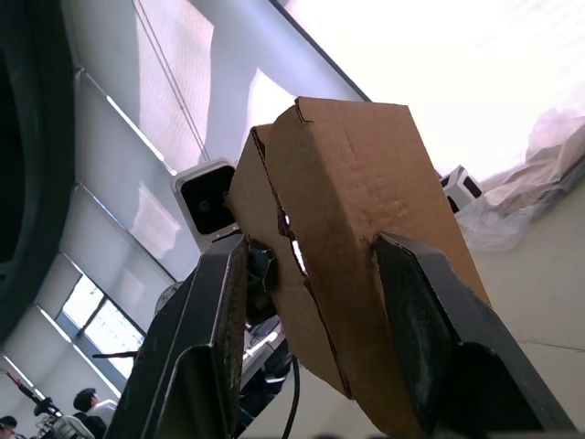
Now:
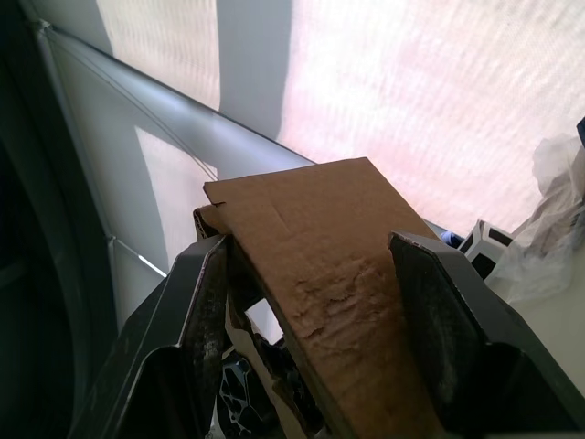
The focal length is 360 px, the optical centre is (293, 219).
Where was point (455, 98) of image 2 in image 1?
[490, 34]
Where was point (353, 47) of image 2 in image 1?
out of view
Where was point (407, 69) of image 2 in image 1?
out of view
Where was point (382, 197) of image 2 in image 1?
moved
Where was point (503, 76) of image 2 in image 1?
[548, 26]
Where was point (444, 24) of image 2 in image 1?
out of view
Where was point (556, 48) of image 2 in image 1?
out of view
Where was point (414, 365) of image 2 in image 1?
on the gripper
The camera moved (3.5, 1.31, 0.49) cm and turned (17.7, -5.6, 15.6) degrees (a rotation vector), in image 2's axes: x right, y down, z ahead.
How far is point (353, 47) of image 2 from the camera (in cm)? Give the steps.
Same point in image 1: out of view, so can't triangulate
Estimated depth ≈ 80.4 cm
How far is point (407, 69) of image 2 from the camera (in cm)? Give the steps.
Same point in image 1: out of view, so can't triangulate
Estimated depth ≈ 77.8 cm
